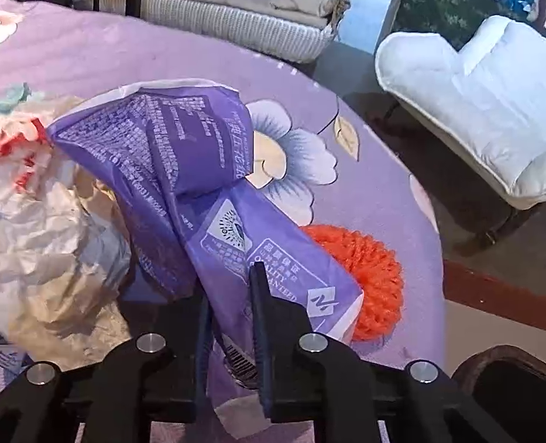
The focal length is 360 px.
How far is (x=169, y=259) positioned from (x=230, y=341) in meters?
0.04

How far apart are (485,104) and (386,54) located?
1.342ft

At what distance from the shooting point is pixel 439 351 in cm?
20.3

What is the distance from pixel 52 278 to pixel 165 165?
0.06 metres

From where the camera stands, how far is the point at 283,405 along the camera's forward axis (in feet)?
0.22

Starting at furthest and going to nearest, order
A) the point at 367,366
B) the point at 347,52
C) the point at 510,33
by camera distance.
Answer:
the point at 347,52 → the point at 510,33 → the point at 367,366

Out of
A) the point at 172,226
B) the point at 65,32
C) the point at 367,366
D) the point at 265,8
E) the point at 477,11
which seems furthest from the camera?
the point at 477,11

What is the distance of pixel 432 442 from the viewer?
0.168 feet

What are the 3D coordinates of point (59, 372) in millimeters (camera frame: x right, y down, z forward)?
(-44, 34, 63)

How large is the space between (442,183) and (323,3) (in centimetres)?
79.9

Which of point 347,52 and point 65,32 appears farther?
point 347,52

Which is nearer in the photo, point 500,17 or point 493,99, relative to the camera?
point 493,99

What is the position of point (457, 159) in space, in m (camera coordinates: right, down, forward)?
(0.804, -0.247, 1.400)

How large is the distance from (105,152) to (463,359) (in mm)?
1151

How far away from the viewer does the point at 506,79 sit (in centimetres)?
128.6

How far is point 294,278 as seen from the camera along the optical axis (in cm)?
12.2

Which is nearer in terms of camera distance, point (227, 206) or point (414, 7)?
point (227, 206)

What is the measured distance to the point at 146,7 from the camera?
1.15 metres

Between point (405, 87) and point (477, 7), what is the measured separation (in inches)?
45.07

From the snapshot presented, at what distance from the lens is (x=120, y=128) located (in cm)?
11.3

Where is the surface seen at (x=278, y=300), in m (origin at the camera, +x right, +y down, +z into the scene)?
(0.002, 0.022, 0.100)

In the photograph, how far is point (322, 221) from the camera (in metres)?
0.25

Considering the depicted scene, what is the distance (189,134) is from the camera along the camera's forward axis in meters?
0.12
